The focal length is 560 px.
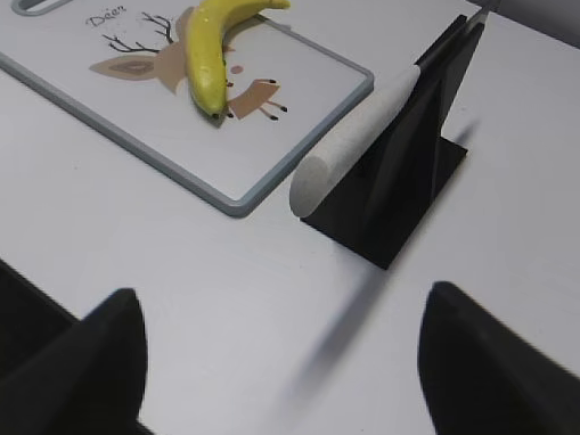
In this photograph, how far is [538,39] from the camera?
615mm

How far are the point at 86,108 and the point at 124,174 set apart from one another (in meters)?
0.078

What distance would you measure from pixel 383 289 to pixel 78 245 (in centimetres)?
21.9

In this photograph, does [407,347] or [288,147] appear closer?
[407,347]

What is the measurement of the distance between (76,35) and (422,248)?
37.4 centimetres

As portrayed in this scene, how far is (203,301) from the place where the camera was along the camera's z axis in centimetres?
38.2

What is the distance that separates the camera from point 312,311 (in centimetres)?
38.5

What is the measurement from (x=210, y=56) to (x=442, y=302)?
419 millimetres

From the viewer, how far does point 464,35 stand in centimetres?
39.5

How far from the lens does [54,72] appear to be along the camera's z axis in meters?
0.498

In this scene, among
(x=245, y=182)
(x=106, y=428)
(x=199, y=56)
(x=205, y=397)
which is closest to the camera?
(x=106, y=428)

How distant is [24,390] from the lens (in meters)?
0.080

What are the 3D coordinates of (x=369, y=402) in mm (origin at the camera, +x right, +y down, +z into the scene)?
(50, 115, 351)

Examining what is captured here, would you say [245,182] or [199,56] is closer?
[245,182]

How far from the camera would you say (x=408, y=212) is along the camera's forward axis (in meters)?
0.442

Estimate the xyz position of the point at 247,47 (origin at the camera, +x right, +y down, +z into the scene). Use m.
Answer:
(-0.041, -0.166, 0.545)

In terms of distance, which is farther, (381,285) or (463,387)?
(381,285)

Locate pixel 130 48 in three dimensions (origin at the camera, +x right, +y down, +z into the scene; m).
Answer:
(-0.150, -0.159, 0.526)

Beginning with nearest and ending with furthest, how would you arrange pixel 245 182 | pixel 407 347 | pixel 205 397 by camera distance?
pixel 205 397, pixel 407 347, pixel 245 182

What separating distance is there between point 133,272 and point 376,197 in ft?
0.579

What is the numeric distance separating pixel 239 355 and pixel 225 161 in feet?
0.540

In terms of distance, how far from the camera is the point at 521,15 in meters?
0.656

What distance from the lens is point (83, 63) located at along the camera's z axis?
50.9 cm
